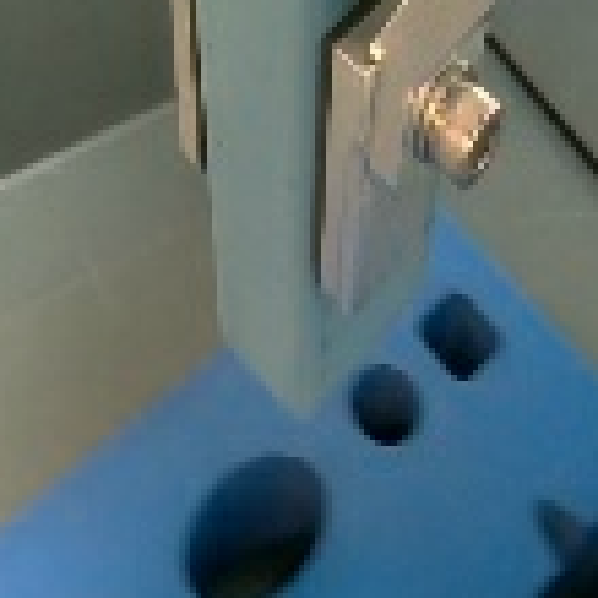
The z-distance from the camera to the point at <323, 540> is 24 centimetres.
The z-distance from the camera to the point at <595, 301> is 35 centimetres.
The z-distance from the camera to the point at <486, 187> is 38 centimetres.
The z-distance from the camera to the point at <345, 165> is 13 centimetres.
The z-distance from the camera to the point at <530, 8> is 41 centimetres.
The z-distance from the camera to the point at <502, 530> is 24 centimetres.
